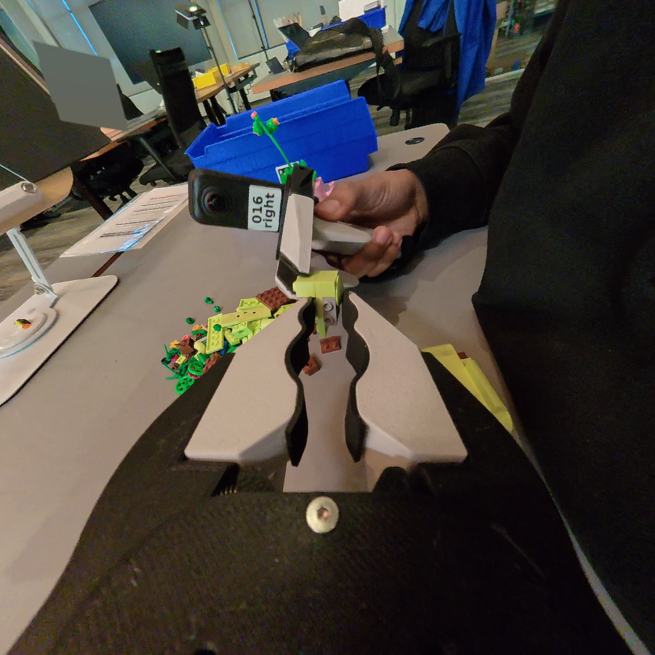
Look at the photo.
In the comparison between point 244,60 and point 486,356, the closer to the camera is point 486,356.
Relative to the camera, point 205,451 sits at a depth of 6 cm.
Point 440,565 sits 4 cm from the camera.
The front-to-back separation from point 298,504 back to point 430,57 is 161 cm.
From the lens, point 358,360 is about 10 cm away.
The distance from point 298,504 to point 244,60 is 692 cm.
